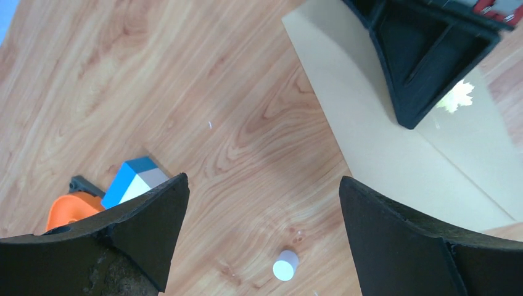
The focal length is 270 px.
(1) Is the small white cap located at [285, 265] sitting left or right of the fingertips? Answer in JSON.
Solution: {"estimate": "right"}
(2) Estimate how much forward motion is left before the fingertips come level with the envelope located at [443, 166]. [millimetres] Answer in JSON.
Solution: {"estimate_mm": 38}
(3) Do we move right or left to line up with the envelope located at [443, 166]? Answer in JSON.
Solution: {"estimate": "right"}
